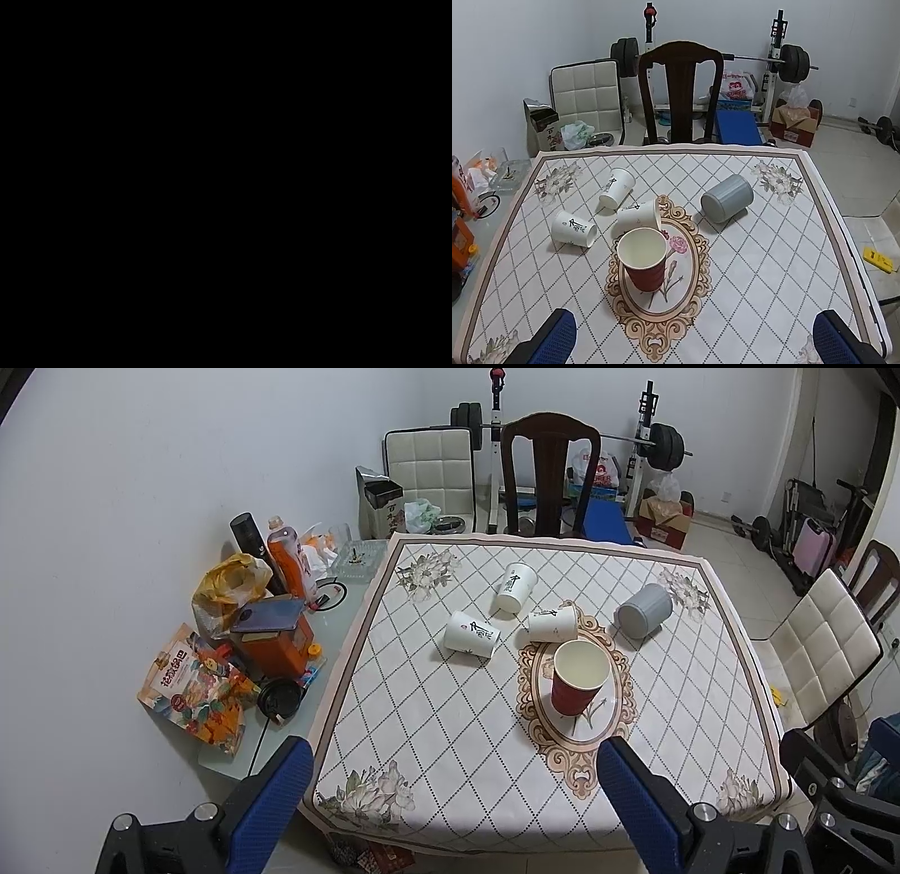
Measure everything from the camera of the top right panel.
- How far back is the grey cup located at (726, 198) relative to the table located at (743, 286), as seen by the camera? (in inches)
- around 3.7 inches
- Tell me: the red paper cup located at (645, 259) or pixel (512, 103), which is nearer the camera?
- the red paper cup located at (645, 259)
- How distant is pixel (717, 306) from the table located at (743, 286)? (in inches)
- around 2.8 inches
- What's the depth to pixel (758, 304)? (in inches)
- around 19.3 inches
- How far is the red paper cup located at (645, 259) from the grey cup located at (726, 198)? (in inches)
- around 9.5 inches
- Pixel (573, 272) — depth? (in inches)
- around 21.9 inches
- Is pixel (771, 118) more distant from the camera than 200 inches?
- no
